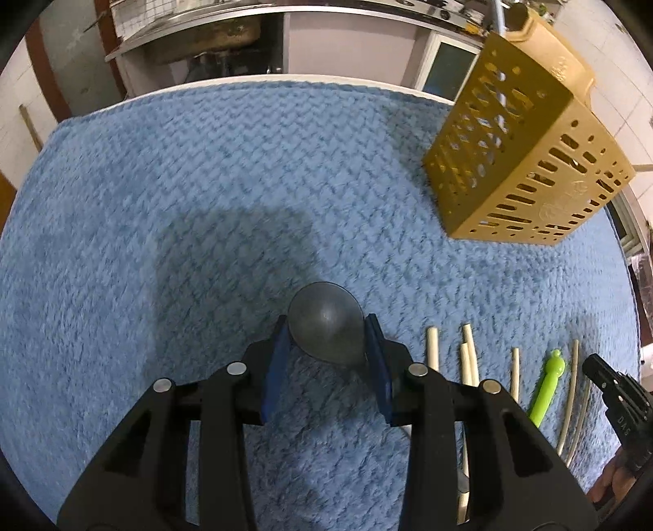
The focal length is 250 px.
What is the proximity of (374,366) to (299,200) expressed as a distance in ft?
0.36

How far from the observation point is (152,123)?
0.18 metres

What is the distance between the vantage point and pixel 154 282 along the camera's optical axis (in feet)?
0.41

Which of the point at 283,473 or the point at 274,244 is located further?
the point at 274,244

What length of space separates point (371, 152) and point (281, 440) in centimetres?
20.3

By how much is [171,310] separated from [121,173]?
0.458 ft

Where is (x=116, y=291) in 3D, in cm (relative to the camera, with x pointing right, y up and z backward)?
(-13.3, -2.0, -11.8)

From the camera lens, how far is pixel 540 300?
0.496 feet

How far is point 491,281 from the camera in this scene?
0.15 meters

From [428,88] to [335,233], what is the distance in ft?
4.02

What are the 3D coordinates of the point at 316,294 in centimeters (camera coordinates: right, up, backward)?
(-0.5, -1.8, -12.8)

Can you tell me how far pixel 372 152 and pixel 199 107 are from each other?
17.4 cm

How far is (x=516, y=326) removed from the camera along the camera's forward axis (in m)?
0.14

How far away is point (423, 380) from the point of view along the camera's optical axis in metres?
0.07

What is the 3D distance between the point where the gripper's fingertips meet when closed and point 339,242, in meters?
0.05

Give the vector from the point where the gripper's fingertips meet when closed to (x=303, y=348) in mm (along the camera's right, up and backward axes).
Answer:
(-11, -9, 13)

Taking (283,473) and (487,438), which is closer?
(487,438)

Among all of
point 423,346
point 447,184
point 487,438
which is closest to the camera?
point 487,438

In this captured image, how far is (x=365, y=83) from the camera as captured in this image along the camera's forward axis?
0.774 ft

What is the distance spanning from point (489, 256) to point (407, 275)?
0.07 meters

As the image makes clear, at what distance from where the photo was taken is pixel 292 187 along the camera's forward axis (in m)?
0.16

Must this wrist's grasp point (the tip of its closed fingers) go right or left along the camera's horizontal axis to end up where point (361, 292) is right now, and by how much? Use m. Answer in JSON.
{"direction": "right", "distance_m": 0.020}

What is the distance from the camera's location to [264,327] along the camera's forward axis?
0.12 m

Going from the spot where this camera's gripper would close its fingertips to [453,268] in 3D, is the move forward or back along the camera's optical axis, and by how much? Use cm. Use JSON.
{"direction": "forward", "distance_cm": 2.2}

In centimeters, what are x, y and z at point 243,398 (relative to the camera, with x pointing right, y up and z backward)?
(-2.5, -4.1, -6.4)

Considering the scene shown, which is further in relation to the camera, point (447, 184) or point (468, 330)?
point (447, 184)

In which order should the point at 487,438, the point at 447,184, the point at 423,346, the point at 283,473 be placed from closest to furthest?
the point at 487,438
the point at 283,473
the point at 423,346
the point at 447,184
